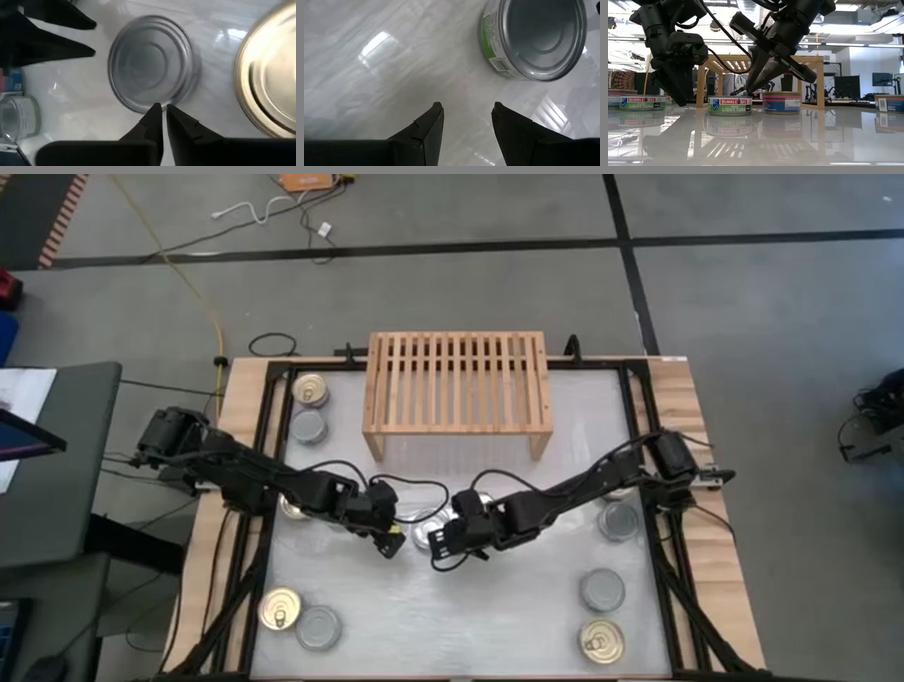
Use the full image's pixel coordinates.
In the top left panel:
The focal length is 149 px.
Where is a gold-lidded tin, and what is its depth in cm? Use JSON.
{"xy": [273, 73], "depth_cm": 11.2}
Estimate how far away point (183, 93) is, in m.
0.138
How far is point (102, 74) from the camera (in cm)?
20.1
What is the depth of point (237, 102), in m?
0.124
